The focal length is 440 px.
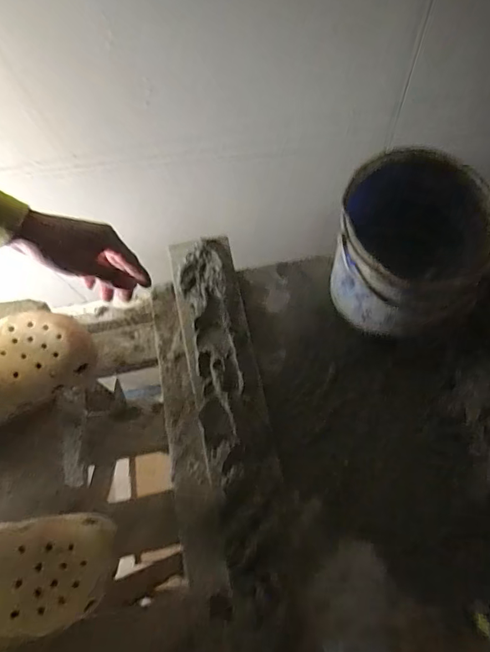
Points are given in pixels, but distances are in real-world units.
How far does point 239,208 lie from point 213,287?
128mm

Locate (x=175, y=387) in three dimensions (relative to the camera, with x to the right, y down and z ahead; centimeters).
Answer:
(-9.2, 8.8, 61.5)

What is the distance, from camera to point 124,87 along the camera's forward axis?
0.517 m

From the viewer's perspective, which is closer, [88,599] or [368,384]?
[88,599]

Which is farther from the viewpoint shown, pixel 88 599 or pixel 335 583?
pixel 335 583

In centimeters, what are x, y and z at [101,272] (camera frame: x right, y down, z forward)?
(-15.1, -5.7, 49.9)

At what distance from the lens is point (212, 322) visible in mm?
613

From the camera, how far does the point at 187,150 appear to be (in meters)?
0.588

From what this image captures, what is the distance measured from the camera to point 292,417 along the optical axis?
1.949 feet

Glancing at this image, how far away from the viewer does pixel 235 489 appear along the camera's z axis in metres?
0.539

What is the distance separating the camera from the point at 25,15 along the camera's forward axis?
43.1cm

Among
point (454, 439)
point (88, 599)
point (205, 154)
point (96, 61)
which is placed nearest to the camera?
point (88, 599)

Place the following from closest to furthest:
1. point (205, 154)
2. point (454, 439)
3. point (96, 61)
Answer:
point (96, 61), point (454, 439), point (205, 154)

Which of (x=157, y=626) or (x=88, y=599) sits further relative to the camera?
(x=157, y=626)

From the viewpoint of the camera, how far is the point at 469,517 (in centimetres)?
49.9

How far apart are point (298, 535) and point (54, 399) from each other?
1.107 ft

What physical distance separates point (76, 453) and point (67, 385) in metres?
0.109

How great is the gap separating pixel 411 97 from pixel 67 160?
0.434 m

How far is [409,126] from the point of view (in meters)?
0.578

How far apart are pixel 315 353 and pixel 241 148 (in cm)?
29.0

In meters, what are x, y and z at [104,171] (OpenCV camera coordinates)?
(-0.179, -0.200, 0.611)

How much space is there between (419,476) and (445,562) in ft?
0.349

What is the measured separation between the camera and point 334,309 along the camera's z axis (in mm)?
618
